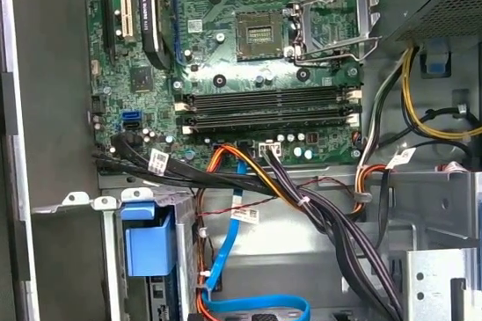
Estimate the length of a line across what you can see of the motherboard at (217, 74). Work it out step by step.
Physical size: about 24.6 cm
Edge pixels: (91, 74), (361, 74)
Apparent size = 361 - 91 = 270 px
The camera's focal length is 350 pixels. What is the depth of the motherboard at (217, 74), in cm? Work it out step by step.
Distance = focal length * physical size / apparent size = 350 * 24.6 / 270 = 31.9 cm
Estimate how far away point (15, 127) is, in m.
0.178
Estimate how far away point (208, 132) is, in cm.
31.8
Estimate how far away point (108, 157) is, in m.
0.290
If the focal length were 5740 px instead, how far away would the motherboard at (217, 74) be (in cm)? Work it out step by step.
Distance = focal length * physical size / apparent size = 5740 * 24.6 / 270 = 523.0 cm
